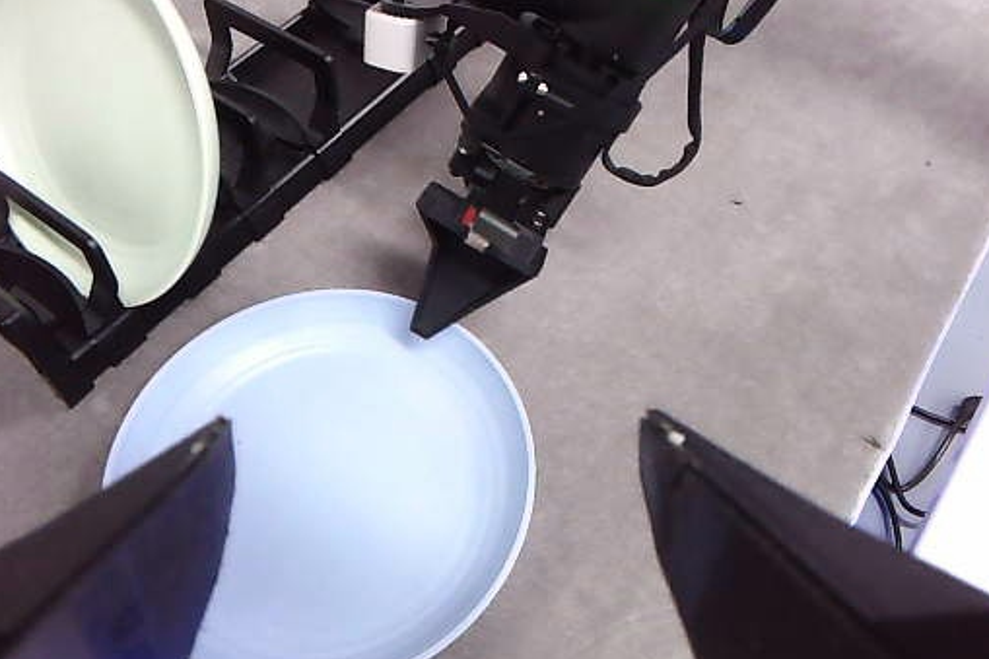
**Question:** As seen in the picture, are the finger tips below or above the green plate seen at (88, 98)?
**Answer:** The finger tips appear below the green plate seen at (88, 98) in the picture.

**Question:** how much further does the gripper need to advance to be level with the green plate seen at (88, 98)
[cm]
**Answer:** Estimated 35 cm.

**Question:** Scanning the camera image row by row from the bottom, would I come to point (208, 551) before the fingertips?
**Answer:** Yes.

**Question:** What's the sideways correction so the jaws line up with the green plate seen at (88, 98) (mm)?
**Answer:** Probably 184 mm left.

